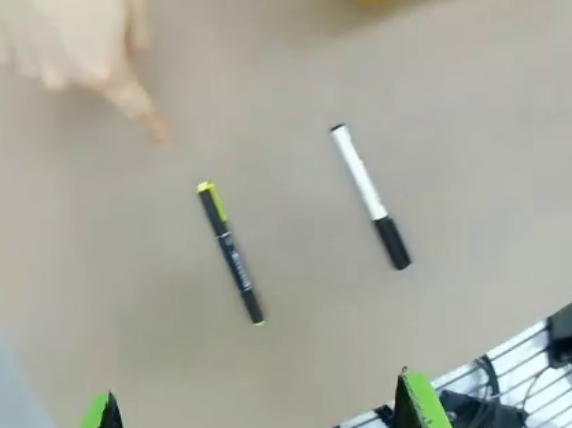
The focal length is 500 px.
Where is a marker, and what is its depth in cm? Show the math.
Location: (383, 222)
Edges: (338, 127), (405, 268)
Span in the image = √((405 - 338)² + (268 - 127)²) = 156 px
Physical span ≈ 13.7 cm
Distance from the camera = focal length × physical span / span in the image = 500 × 13.7 / 156 = 43.9 cm
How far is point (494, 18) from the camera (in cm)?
38.7
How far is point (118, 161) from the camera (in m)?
0.429
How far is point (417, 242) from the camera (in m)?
0.423
